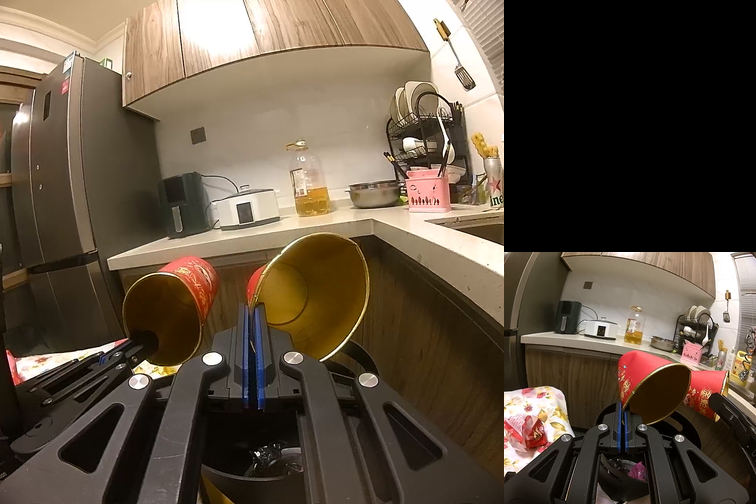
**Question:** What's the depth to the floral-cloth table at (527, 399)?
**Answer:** Roughly 0.276 m

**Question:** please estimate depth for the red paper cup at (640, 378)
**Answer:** Roughly 0.099 m

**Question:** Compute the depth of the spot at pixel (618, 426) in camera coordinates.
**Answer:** Roughly 0.082 m

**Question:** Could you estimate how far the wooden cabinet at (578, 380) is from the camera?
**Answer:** Roughly 0.691 m

